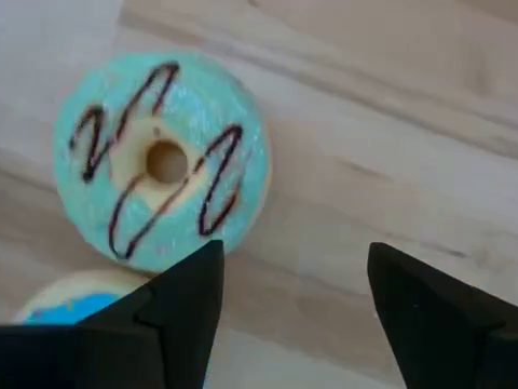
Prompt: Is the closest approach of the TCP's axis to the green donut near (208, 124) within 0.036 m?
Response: no

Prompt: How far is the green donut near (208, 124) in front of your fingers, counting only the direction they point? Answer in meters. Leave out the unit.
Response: 0.028

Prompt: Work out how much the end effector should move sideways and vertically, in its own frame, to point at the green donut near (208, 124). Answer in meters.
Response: left by 0.030, up by 0.036

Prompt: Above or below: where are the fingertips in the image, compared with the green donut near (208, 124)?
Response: below

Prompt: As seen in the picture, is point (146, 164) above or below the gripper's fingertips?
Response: above

